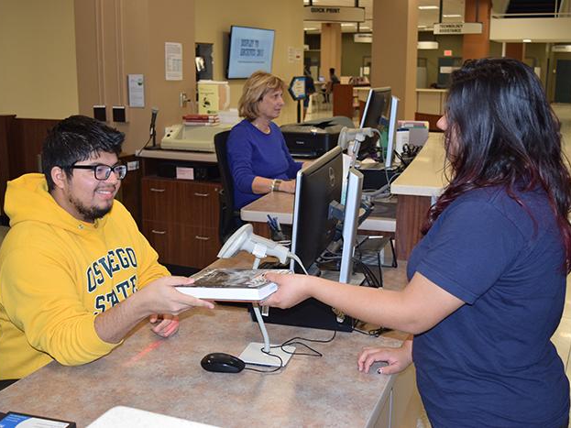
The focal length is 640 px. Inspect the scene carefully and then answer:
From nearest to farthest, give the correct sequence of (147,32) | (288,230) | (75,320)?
1. (75,320)
2. (288,230)
3. (147,32)

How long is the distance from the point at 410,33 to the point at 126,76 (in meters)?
4.99

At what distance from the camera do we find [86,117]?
6.30 feet

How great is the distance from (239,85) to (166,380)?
26.3 ft

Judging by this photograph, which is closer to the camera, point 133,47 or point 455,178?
point 455,178

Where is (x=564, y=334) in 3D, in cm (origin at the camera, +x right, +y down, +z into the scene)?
(170, 73, 395)

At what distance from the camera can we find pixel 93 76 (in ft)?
16.7

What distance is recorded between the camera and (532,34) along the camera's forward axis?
1708 centimetres

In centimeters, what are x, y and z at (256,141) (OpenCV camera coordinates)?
(-18, -44, 394)

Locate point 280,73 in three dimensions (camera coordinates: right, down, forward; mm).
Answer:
(-86, -2179, 10000)

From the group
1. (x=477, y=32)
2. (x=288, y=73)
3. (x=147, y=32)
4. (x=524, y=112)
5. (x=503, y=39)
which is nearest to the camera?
(x=524, y=112)

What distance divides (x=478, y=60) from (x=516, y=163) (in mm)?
257

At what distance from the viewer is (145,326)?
1.97 meters

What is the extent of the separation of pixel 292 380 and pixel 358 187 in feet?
1.94

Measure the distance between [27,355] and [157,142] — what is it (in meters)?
3.45

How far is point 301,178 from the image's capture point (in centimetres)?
179

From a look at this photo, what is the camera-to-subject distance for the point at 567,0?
17.4 m

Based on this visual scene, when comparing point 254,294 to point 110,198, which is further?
point 110,198

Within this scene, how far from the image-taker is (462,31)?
1332 centimetres

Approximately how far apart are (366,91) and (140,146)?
45.2 ft

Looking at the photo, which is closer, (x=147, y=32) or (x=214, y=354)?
(x=214, y=354)

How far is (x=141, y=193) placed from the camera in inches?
196

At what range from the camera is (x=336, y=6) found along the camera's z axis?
10195 millimetres
